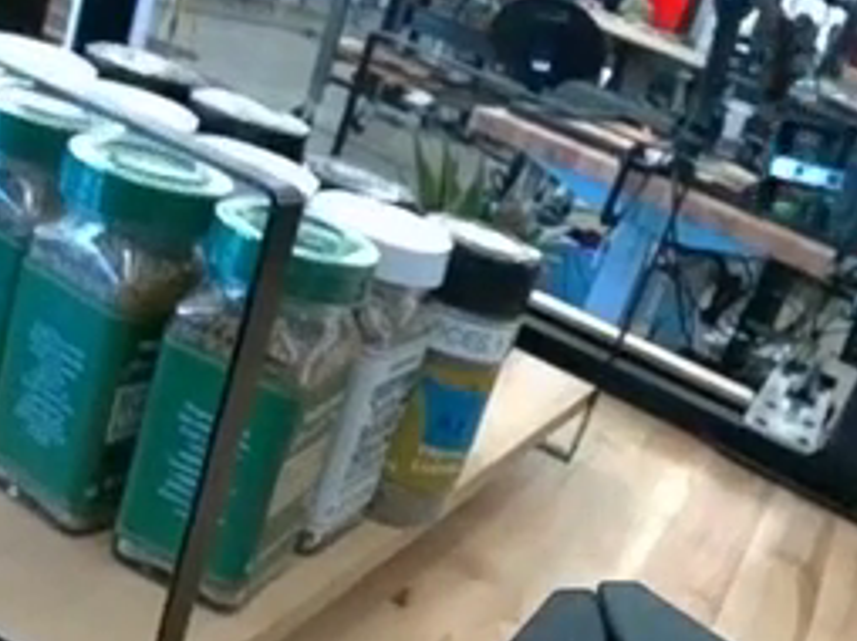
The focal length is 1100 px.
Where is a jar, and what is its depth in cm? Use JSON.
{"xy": [113, 268], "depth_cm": 28.6}
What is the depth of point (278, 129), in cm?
38.4
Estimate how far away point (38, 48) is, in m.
0.378
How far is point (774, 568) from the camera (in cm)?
60.5
